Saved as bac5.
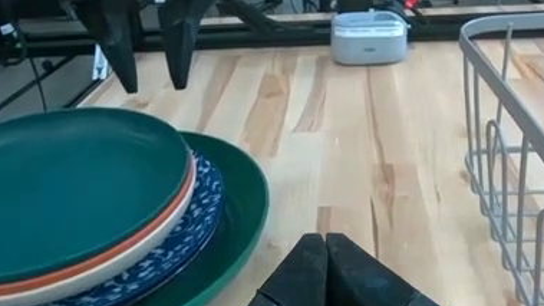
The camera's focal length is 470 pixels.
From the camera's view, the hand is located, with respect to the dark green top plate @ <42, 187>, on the right.
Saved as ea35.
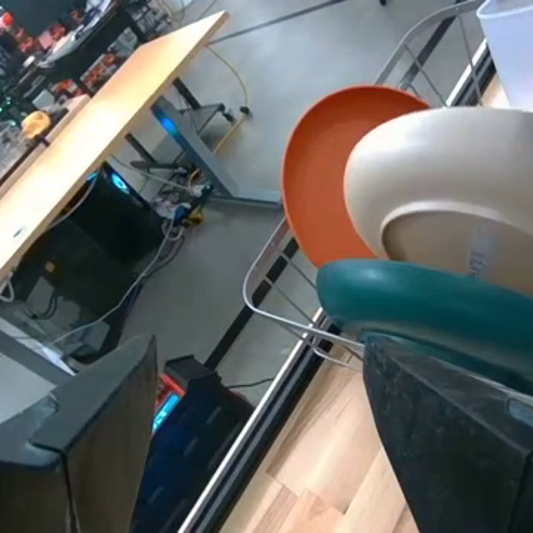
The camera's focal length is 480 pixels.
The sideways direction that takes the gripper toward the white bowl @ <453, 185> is right.
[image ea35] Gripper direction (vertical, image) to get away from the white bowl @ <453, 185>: down.
